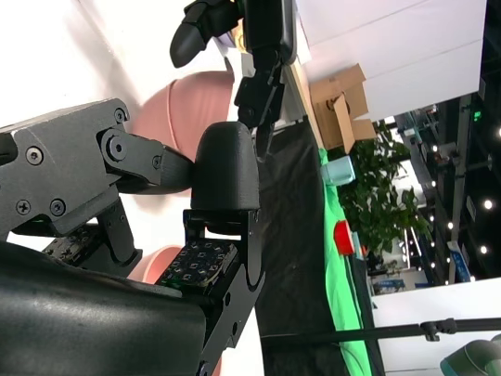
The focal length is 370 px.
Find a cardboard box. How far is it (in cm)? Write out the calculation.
Position in the image: (339, 101)
Edges: (334, 74), (353, 144)
Span in the image = √((353 − 334)² + (144 − 74)²) = 73 px
Real span ≈ 43.3 cm
Distance from the camera = focal length × real span ÷ span in the image = 370 × 43.3 ÷ 73 = 219.5 cm
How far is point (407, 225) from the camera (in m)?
3.353
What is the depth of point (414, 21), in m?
2.015
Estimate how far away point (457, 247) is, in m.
4.237
